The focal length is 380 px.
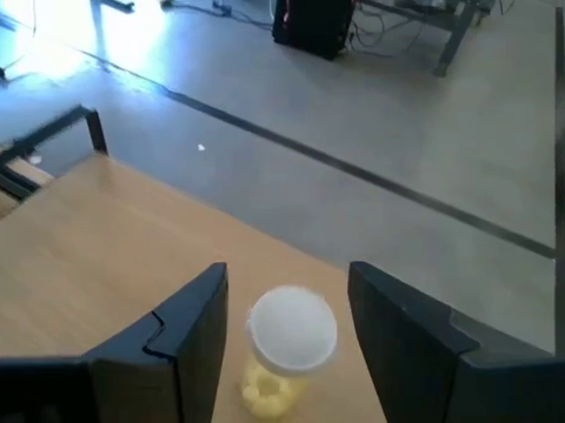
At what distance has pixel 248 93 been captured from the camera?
7.261 feet

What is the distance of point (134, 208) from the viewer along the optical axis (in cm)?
20.8

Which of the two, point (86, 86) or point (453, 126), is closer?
point (86, 86)

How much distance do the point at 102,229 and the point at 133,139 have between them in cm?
174.5

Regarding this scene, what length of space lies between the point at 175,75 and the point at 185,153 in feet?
2.39

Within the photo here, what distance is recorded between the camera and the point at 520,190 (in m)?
1.97

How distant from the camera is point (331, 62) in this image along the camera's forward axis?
260.7cm

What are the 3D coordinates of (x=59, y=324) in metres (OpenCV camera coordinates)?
(-0.098, 0.050, 0.159)

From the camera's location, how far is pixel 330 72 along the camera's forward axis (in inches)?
99.07

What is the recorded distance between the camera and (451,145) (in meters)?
2.16

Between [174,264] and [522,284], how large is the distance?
170.8 cm

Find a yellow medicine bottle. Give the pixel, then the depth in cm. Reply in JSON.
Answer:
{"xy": [287, 342], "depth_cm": 10.8}

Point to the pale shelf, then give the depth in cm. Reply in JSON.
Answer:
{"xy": [86, 270], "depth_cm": 17.8}

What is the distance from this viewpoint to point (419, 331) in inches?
2.78

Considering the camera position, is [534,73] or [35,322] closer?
[35,322]

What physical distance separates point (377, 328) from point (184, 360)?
0.05 metres

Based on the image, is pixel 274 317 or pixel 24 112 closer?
pixel 274 317

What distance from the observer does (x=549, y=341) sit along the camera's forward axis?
1394mm

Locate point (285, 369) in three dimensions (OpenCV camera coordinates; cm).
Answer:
(0.1, 4.3, 10.4)
